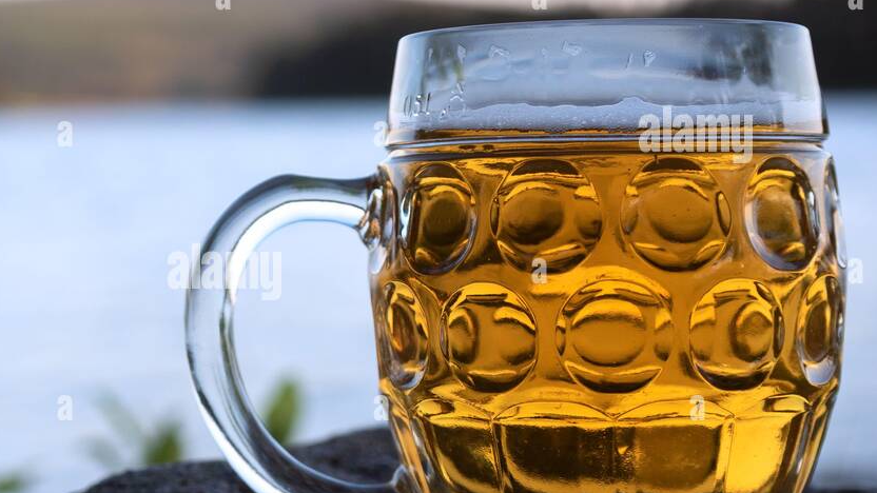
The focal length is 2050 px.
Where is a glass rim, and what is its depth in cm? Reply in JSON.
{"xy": [603, 78], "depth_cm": 43.9}
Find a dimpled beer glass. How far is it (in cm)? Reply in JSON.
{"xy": [576, 299], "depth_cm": 43.0}
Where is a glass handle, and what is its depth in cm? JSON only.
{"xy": [228, 381], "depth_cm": 46.7}
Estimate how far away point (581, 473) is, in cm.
43.0
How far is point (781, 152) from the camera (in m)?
0.438
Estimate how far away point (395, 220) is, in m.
0.457
